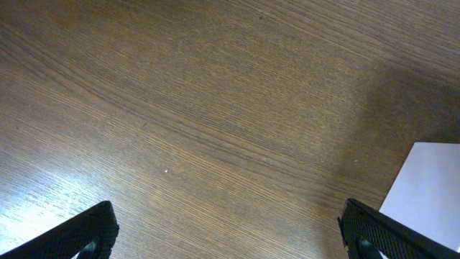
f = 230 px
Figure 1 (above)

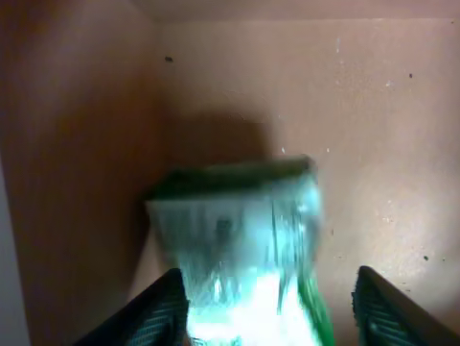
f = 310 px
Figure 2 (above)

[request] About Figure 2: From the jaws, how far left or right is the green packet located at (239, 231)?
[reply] Just about 10 mm left.
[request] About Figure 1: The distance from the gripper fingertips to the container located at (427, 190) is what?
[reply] My estimate: 209 mm.
